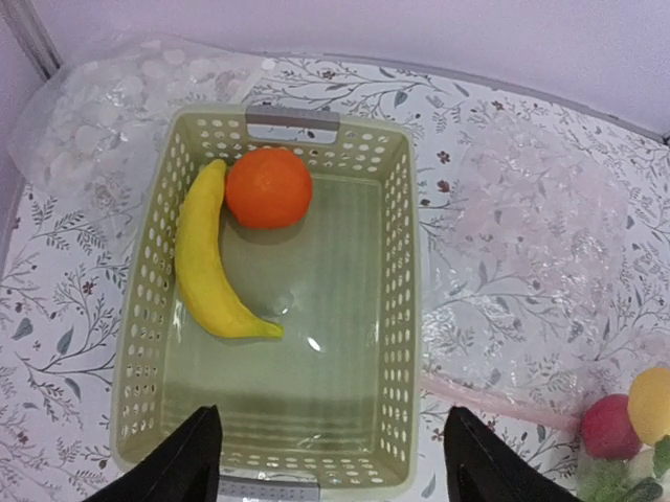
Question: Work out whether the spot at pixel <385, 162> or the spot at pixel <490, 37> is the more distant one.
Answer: The spot at pixel <490, 37>

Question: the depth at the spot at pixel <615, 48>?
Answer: 363 millimeters

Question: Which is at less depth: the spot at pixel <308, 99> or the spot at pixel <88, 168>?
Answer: The spot at pixel <88, 168>

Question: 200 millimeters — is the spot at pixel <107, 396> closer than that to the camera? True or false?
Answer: False

